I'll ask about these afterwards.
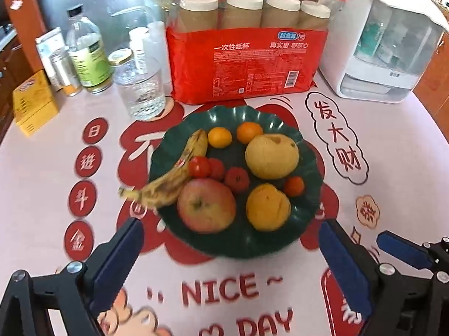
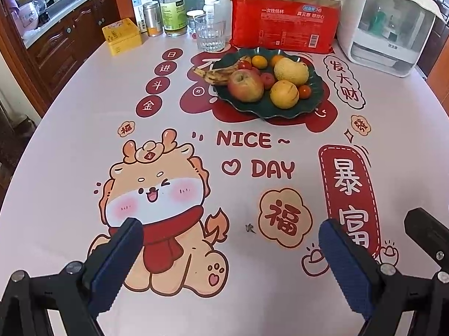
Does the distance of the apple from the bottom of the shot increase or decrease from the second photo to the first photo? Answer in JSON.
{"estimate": "decrease"}
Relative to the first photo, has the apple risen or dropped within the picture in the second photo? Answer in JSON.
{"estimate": "risen"}
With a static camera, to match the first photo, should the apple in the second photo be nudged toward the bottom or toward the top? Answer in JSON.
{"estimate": "toward the bottom"}
